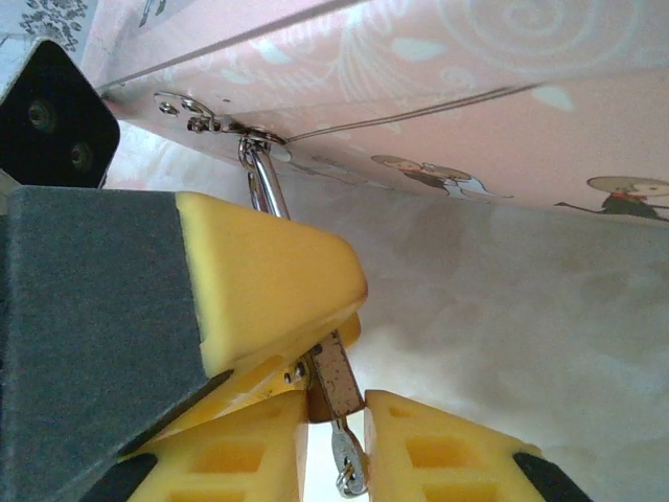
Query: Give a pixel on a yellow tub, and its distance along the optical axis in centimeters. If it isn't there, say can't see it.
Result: can't see it
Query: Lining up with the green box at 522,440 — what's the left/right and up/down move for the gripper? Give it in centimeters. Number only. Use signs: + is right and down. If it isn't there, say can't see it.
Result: can't see it
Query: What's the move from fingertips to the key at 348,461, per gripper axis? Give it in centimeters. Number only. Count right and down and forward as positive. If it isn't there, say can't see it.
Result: +0.2, +0.9, -0.6
